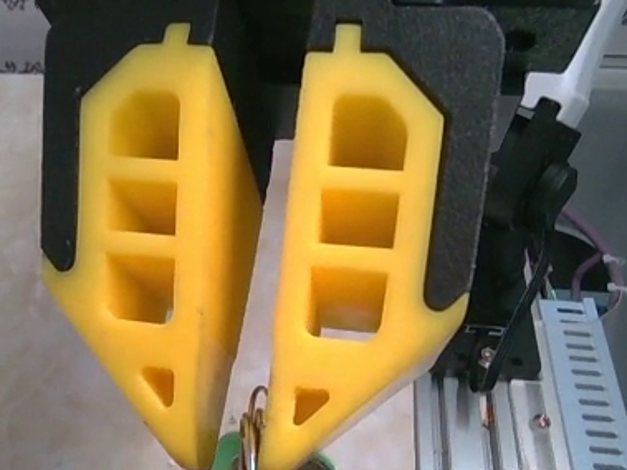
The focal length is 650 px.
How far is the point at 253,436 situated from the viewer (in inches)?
3.71

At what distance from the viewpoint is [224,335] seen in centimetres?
11.1

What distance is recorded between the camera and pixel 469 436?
0.403m

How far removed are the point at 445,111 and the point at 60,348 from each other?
408mm

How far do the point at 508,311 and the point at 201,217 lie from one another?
1.259ft

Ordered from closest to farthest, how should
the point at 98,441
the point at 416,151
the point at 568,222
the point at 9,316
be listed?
the point at 416,151 < the point at 98,441 < the point at 9,316 < the point at 568,222

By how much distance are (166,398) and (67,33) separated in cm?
5.8

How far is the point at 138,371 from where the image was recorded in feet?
0.310

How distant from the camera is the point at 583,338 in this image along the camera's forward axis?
459mm

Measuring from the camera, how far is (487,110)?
9.1 cm

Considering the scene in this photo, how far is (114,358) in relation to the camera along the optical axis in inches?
3.73

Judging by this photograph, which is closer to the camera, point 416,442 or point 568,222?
point 416,442

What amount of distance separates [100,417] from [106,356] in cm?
33.9

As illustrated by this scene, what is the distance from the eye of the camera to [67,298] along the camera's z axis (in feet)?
0.313

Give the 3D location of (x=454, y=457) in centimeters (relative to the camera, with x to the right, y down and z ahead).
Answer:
(8.4, 13.4, 39.3)

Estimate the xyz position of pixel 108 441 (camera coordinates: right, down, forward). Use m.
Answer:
(-0.128, 0.129, 0.390)

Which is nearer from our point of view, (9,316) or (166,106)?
(166,106)
